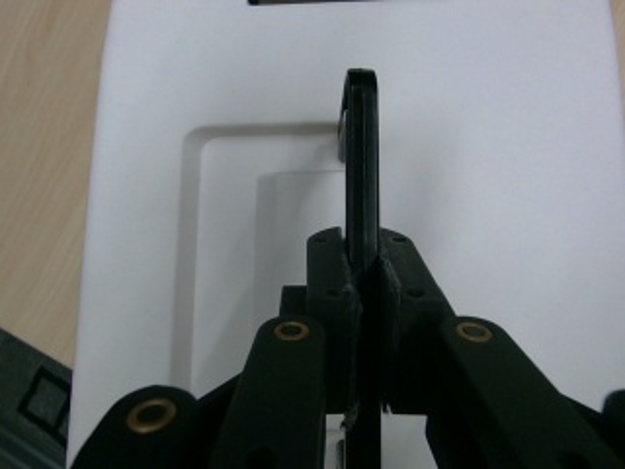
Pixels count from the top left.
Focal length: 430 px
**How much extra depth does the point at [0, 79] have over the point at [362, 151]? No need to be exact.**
~0.28 m.

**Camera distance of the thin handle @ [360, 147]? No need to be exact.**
~0.09 m.

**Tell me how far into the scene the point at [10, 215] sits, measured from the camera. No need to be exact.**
~0.35 m.

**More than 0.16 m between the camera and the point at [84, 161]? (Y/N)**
Y.

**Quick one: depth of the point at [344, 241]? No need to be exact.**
~0.10 m.

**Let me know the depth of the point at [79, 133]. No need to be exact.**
~0.36 m.

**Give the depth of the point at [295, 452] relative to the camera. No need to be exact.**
~0.05 m.

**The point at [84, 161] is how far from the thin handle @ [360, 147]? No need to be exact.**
~0.33 m.

